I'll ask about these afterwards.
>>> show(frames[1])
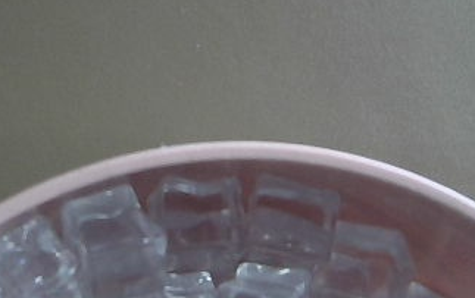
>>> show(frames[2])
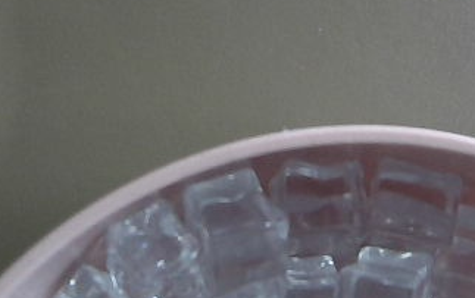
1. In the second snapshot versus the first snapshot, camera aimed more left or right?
left
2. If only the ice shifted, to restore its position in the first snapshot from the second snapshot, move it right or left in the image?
left
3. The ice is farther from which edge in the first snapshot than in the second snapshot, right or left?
right
